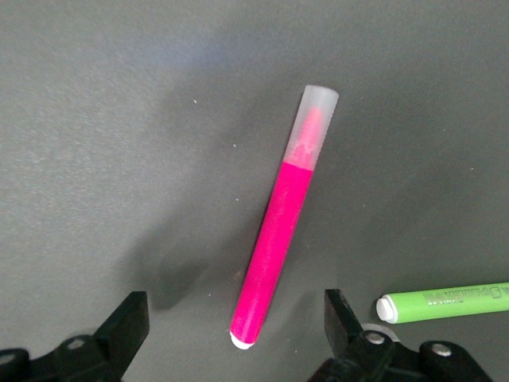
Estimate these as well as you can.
**Question:** I'm about to grab the pink marker @ x=319, y=101. How wide is it?
**Answer:** About 15 millimetres.

**Question:** Next: overall length of the pink marker @ x=319, y=101.
**Answer:** About 138 millimetres.

**Question:** I want to know how far the pink marker @ x=319, y=101 is from the camera.
**Answer:** About 144 millimetres.

